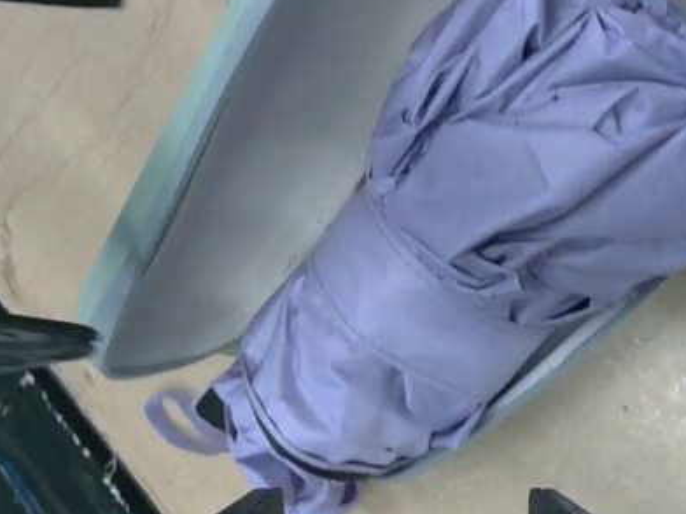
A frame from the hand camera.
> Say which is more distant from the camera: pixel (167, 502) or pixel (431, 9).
pixel (167, 502)
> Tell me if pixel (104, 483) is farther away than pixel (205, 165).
yes
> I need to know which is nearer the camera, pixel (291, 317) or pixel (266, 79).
pixel (266, 79)
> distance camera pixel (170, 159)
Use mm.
179 millimetres
